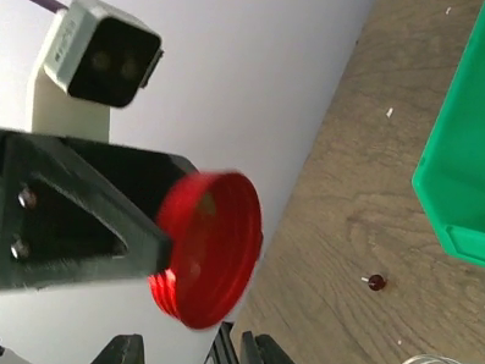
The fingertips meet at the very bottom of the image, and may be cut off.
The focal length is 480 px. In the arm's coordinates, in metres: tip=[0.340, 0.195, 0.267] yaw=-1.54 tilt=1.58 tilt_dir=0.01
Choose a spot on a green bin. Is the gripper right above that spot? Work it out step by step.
Green bin: at (480, 158)
Where the gripper would land: right of the image
Gap right in the image ≈ 0.044 m, ignoring height (the point only appears left of the landing spot because of the viewpoint)
Gap up in the image ≈ 0.249 m
Image right, in the arm's axes = (cos(yaw), sin(yaw)) = (cos(-1.54), sin(-1.54)) = (0.031, -1.000)
Image up, in the arm's axes = (-sin(yaw), cos(yaw)) = (1.000, 0.031)
Move = gap right * image right + gap up * image up = 0.044 * (0.031, -1.000) + 0.249 * (1.000, 0.031) = (0.250, -0.036) m
New position = tip + move = (0.340, 0.195) + (0.250, -0.036) = (0.590, 0.159) m
Distance to move = sqrt(0.250^2 + (-0.036)^2) = 0.253 m
Lined up (within 0.02 m)? 0.253 >= 0.02, so no
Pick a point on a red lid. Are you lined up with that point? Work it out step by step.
Red lid: at (211, 210)
Where the gripper would land: right of the image
Gap right in the image ≈ -0.011 m
Gap up in the image ≈ 0.103 m
Image right, in the arm's axes = (cos(yaw), sin(yaw)) = (cos(-1.54), sin(-1.54)) = (0.031, -1.000)
Image up, in the arm's axes = (-sin(yaw), cos(yaw)) = (1.000, 0.031)
Move = gap right * image right + gap up * image up = -0.011 * (0.031, -1.000) + 0.103 * (1.000, 0.031) = (0.103, 0.014) m
New position = tip + move = (0.340, 0.195) + (0.103, 0.014) = (0.443, 0.209) m
Distance to move = sqrt(0.103^2 + 0.014^2) = 0.104 m
Lined up (within 0.02 m)? 0.104 >= 0.02, so no
